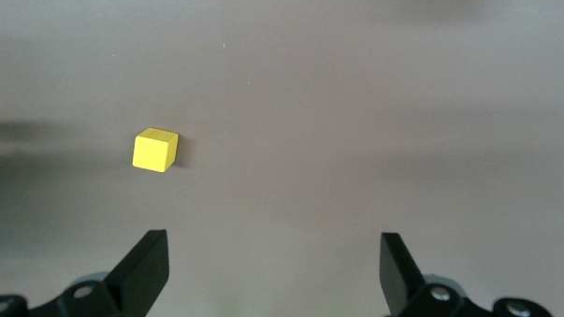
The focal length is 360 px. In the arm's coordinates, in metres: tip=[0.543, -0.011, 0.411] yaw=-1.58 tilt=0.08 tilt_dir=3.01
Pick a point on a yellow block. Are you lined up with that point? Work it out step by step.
Yellow block: pixel (154, 151)
Going straight down, the gripper lands at: (294, 97)
Error right in the image ≈ -0.209 m
Error up in the image ≈ -0.071 m
Image right, in the arm's axes = (cos(yaw), sin(yaw)) = (cos(-1.58), sin(-1.58)) = (-0.009, -1.000)
Image up, in the arm's axes = (-sin(yaw), cos(yaw)) = (1.000, -0.009)
Move = error right × image right + error up × image up = -0.209 × (-0.009, -1.000) + (-0.071) × (1.000, -0.009) = (-0.069, 0.210) m
Goal = tip + move = (0.543, -0.011) + (-0.069, 0.210) = (0.474, 0.199) m
Distance to move = √((-0.069)² + 0.210²) = 0.221 m
Lined up (within 0.02 m)? 0.221 ≥ 0.02, so no
